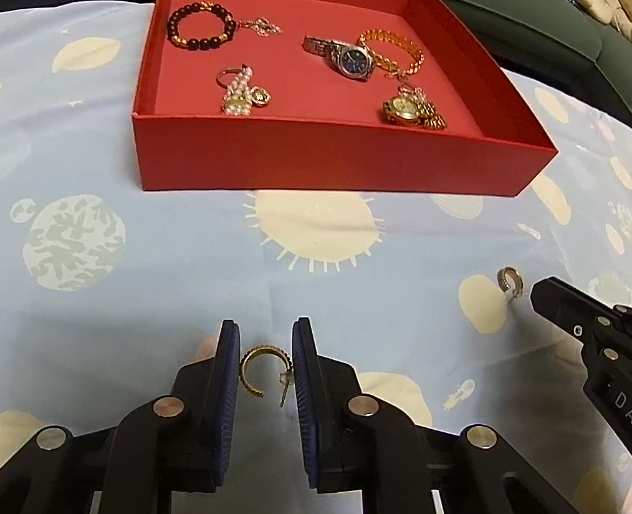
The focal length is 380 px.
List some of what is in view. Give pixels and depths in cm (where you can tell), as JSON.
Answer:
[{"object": "pale blue planet-print cloth", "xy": [143, 293], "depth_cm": 14.9}, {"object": "gold hoop earring", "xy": [259, 369]}]

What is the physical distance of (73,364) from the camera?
0.126 meters

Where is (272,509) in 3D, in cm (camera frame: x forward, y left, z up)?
(12.3, 1.3, -9.5)

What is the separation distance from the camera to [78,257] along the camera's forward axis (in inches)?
5.79

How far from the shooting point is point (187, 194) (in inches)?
6.93

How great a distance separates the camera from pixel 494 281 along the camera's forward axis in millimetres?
203

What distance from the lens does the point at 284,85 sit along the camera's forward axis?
234 mm

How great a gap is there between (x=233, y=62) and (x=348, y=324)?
0.188 meters

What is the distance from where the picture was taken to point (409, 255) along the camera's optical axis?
194 millimetres

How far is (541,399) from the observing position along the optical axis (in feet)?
0.575

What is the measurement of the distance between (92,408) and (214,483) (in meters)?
0.085

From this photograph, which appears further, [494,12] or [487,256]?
[494,12]

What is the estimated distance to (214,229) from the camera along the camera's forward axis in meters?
0.172

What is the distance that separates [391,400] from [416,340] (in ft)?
0.102

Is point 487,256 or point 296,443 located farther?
point 487,256

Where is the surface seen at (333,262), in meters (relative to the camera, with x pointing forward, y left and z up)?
(0.180, -0.008, -0.002)

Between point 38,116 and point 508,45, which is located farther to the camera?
point 508,45

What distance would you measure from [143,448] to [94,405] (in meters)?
0.081
